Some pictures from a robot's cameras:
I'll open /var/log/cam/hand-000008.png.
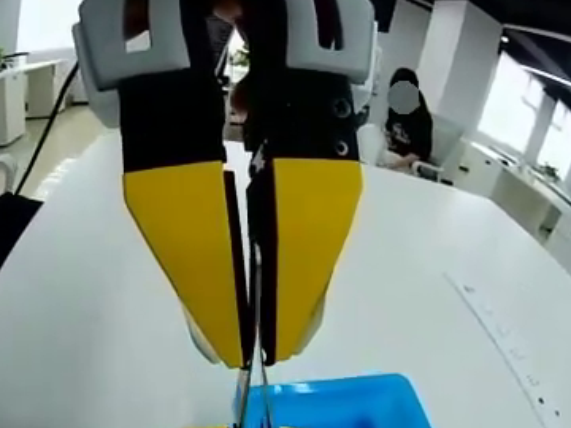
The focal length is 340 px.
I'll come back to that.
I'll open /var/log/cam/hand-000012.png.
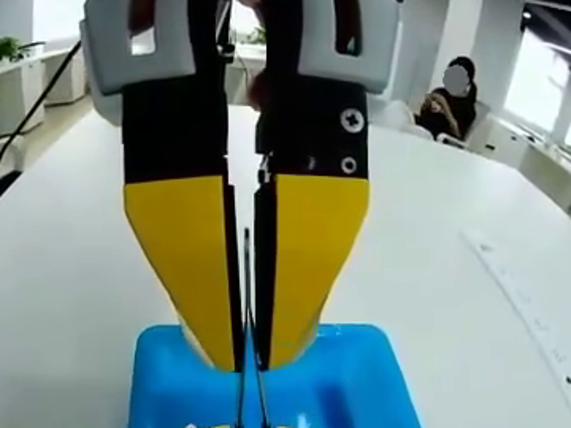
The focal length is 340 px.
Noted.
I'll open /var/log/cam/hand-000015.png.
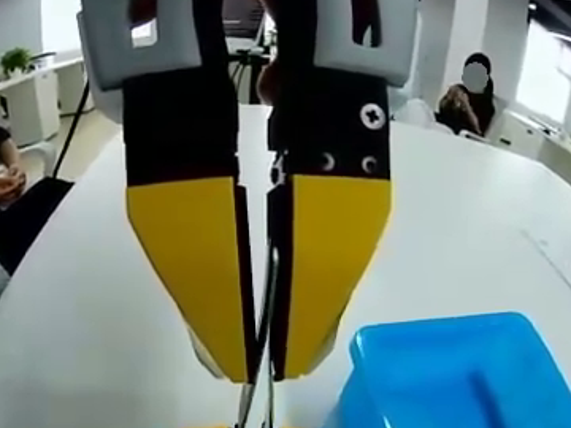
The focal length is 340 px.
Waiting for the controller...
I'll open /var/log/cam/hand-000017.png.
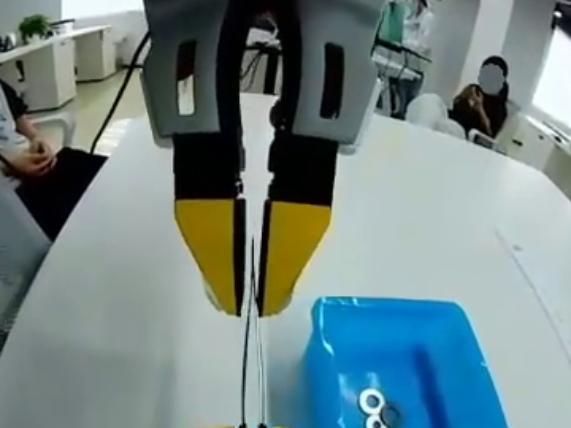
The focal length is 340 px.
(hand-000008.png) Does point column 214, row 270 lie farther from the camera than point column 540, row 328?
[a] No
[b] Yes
[a] No
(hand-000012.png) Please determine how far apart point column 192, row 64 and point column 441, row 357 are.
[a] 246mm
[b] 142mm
[a] 246mm
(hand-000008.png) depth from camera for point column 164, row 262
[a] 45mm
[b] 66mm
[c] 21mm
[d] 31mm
[b] 66mm
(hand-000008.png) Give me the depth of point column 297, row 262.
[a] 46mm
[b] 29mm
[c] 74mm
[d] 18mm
[c] 74mm
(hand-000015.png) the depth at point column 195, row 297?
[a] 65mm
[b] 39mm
[a] 65mm
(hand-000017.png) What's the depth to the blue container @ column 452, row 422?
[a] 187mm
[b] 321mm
[a] 187mm
